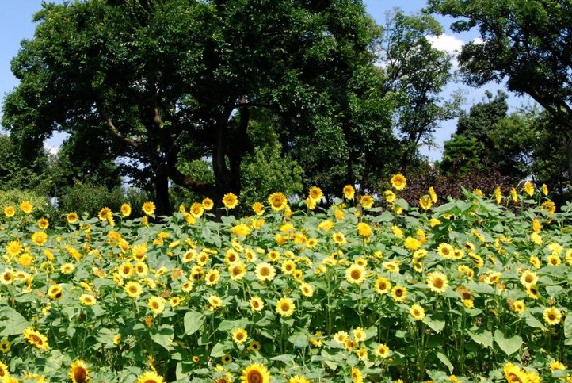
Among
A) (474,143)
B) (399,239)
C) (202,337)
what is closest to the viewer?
(202,337)

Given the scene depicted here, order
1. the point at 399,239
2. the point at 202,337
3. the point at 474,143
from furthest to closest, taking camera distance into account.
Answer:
1. the point at 474,143
2. the point at 399,239
3. the point at 202,337

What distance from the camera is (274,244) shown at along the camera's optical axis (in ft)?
12.4

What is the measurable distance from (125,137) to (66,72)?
256cm

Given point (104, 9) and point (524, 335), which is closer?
point (524, 335)

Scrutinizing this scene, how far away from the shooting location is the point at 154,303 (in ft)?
9.48

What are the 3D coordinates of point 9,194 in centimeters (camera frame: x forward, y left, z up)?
(2283, 957, -11)

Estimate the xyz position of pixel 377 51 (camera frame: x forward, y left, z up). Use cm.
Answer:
(3175, -433, 665)

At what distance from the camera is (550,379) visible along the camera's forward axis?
8.83ft

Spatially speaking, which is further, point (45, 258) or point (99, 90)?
point (99, 90)

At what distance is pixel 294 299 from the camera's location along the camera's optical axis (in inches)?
123

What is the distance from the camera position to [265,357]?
2.91 m

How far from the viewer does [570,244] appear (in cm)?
382

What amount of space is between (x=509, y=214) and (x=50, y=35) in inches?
718

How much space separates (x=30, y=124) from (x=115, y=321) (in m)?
17.9

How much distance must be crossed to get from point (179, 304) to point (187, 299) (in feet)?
0.16

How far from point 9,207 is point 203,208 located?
71.5 inches

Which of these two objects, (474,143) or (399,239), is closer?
(399,239)

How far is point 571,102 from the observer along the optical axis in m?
23.8

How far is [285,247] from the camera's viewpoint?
3705mm

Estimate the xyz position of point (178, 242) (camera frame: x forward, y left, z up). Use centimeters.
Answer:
(360, 58, -27)

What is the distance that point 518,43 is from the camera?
2209 centimetres

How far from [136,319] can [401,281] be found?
1210 mm
